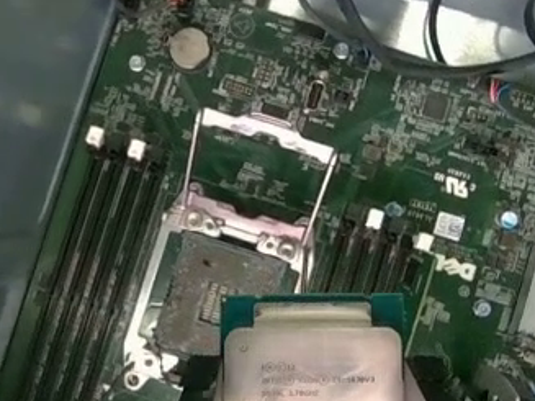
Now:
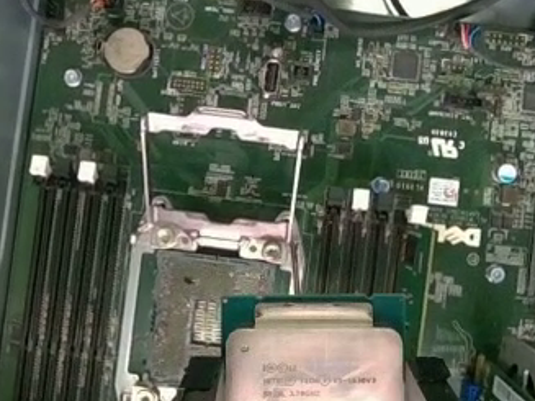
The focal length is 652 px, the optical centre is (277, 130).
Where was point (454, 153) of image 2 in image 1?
[464, 193]
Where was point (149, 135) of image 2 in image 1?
[201, 127]
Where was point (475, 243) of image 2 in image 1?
[469, 277]
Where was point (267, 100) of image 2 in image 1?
[306, 115]
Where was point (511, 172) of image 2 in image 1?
[512, 219]
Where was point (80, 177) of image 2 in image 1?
[130, 153]
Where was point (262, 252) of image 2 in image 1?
[277, 250]
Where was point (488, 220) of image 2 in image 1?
[484, 258]
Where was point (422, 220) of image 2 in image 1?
[426, 247]
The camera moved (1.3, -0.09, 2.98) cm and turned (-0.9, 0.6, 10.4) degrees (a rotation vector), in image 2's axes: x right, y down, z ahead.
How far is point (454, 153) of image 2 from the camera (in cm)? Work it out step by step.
In image 1: (464, 193)
Lens distortion: small
Without the rotation = (464, 193) rotated by (0.9, -0.6, -10.4) degrees = (464, 149)
Parallax in x = 464 - 454 = 10 px
Pixels from centre = 464 - 277 = 187 px
Depth = (focal length × move right - pixels from centre × move ahead) / parallax = (652 × 1.3 - 187 × 2.98) / 10 = (847.6 - 557.26) / 10 = 290.34 / 10 = 29.0 cm
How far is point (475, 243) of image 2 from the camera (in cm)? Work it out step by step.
In image 1: (469, 277)
Lens distortion: small
Without the rotation = (469, 277) rotated by (0.9, -0.6, -10.4) degrees = (483, 230)
Parallax in y = 230 - 243 = -13 px
Pixels from centre = 230 - 130 = 100 px
Depth = (focal length × move down - pixels from centre × move ahead) / parallax = (652 × (-0.09) - 100 × 2.98) / (-13) = (-58.68 - 298) / (-13) = -356.68 / (-13) = 27.4 cm
